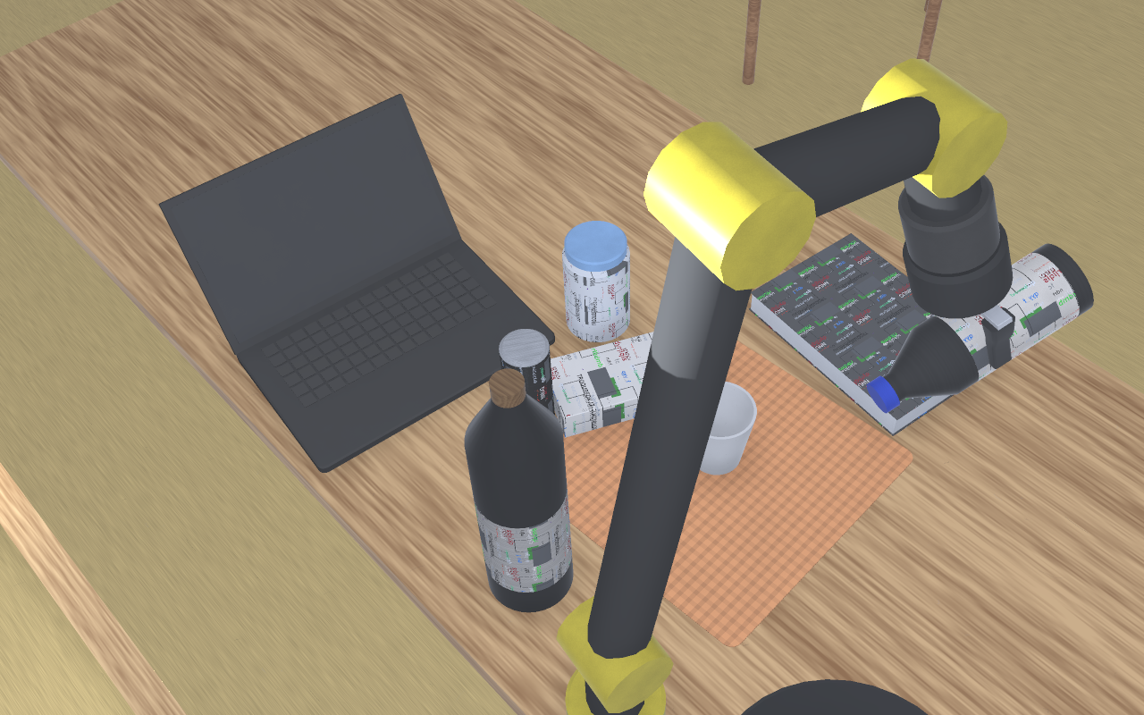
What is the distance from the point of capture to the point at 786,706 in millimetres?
1139

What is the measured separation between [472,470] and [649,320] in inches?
18.25

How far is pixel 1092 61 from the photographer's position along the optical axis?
2.902 meters

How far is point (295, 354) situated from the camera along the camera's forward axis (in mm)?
1465

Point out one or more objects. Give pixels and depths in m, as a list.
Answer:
- jar (596,281): 1.389 m
- bottle (963,340): 1.041 m

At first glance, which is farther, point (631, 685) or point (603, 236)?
point (603, 236)

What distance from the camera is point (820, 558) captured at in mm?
1273

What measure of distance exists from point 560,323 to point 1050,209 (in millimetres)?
1508

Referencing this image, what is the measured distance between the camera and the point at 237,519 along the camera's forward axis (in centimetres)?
216.2

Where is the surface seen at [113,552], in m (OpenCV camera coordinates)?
(-0.785, 0.335, 2.128)

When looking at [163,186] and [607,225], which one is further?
[163,186]

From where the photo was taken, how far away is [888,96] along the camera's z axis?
886 millimetres

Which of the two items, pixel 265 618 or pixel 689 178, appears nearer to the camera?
pixel 689 178

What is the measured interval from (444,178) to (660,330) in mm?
927

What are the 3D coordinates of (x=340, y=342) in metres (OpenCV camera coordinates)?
(-0.275, -0.018, 1.475)

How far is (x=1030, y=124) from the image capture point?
276.3 cm

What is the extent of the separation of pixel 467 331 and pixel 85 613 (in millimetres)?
816

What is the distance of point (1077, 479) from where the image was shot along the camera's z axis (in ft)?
4.344
